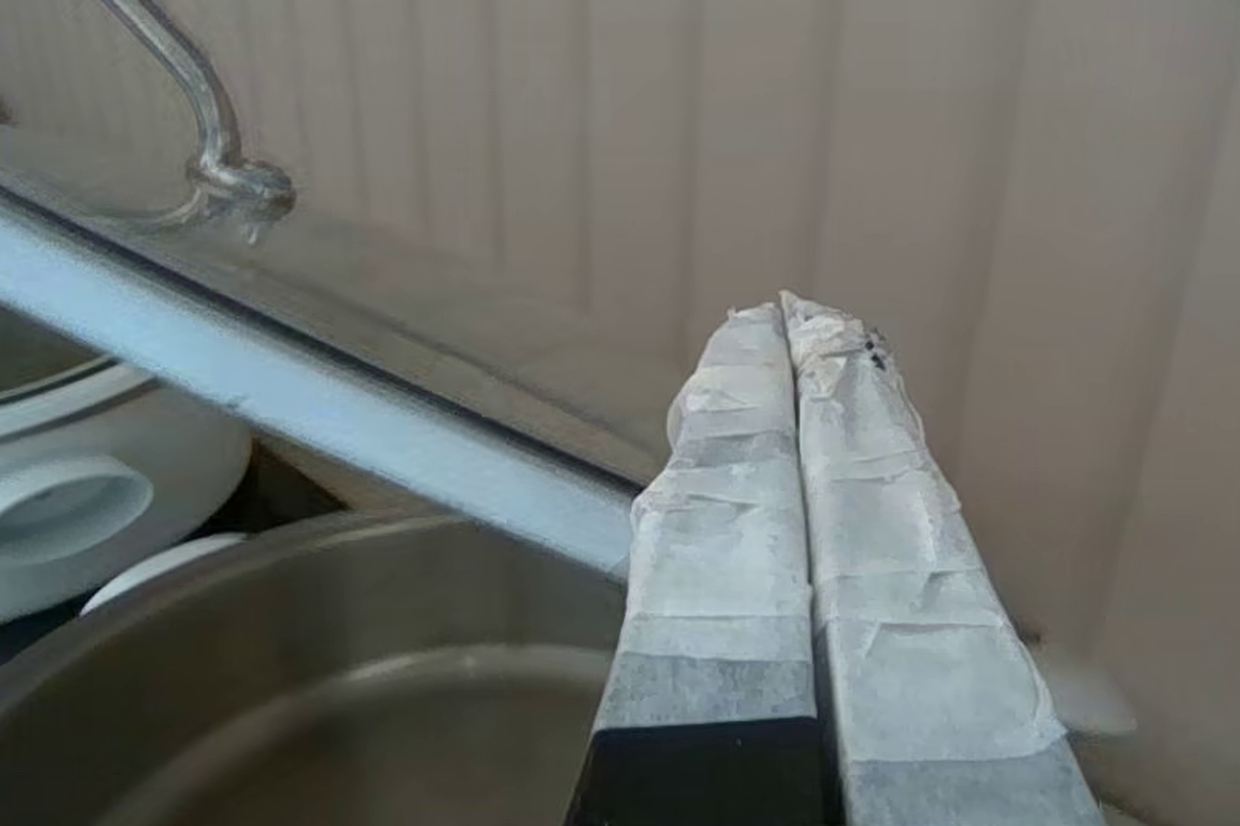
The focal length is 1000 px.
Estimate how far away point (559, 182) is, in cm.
51.7
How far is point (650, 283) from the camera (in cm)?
49.4
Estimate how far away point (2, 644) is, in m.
0.487
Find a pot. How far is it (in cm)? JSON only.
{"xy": [295, 729], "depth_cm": 40.3}
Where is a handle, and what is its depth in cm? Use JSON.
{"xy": [68, 501], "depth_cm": 48.7}
